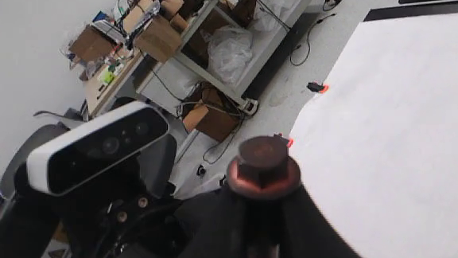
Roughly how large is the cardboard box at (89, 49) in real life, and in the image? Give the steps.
Actual size ≈ 26.7 cm
Endpoints: (82, 59), (102, 34)
Size in pixels = √((102 - 82)² + (59 - 34)²) = 32 px
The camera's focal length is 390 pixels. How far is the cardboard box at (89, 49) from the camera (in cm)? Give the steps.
Distance from the camera = focal length · actual size / size in pixels = 390 · 26.7 / 32 = 325.4 cm
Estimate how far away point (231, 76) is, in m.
2.409
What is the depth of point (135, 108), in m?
0.198
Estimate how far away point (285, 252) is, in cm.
9.1
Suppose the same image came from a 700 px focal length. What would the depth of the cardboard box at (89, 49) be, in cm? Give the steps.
Distance from the camera = focal length · actual size / size in pixels = 700 · 26.7 / 32 = 584.1 cm
